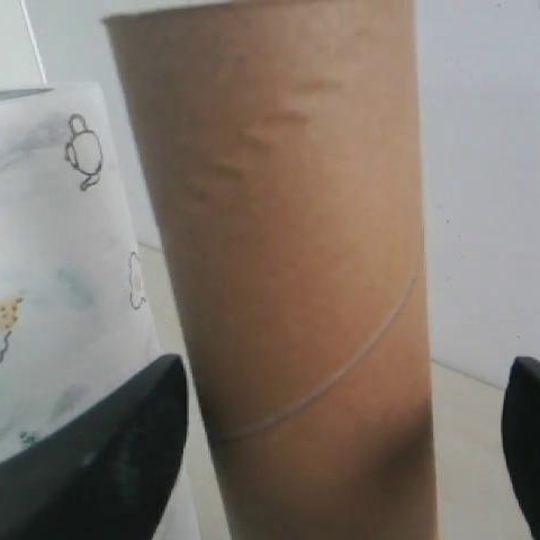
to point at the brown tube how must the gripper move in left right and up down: 0.4 inches to the left, 2.5 inches up
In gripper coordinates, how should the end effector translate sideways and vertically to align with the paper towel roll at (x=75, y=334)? 4.1 inches to the left, 1.3 inches down
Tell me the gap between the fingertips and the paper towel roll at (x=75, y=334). 5.5 inches
